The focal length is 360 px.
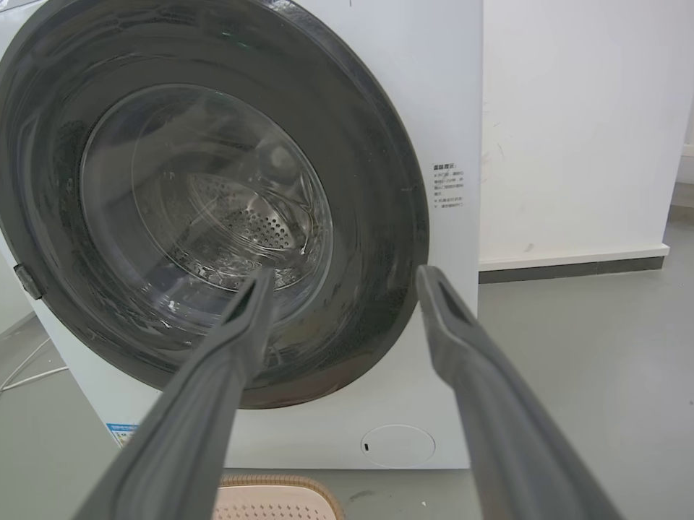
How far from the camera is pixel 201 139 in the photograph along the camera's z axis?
1.277ft

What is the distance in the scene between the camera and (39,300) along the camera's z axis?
16.51 inches

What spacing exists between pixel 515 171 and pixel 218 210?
2.497 feet

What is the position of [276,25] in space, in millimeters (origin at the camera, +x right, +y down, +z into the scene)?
(-54, -181, 270)

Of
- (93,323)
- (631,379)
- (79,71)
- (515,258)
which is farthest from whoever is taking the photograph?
(515,258)

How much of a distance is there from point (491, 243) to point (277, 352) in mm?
758

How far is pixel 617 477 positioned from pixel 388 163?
2.017 feet

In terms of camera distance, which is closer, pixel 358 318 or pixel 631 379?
pixel 358 318

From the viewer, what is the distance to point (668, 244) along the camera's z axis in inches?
42.83

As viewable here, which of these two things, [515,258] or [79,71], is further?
[515,258]

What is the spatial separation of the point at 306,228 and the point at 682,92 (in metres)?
0.93

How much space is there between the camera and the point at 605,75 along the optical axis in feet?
2.55

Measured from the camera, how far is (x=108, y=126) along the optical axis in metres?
0.36

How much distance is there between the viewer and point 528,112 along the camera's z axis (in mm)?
835

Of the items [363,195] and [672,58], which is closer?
[363,195]

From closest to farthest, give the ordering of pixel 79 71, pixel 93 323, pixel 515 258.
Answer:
1. pixel 79 71
2. pixel 93 323
3. pixel 515 258

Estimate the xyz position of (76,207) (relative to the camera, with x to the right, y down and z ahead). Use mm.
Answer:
(-308, -60, 394)

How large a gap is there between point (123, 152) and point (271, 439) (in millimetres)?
478

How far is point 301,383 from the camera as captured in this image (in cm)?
44.8

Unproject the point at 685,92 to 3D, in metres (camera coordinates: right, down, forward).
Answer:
(0.751, -0.371, 0.762)

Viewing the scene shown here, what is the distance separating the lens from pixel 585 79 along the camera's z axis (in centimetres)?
78.6

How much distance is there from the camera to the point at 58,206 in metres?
0.38

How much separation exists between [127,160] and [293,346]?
0.29 meters
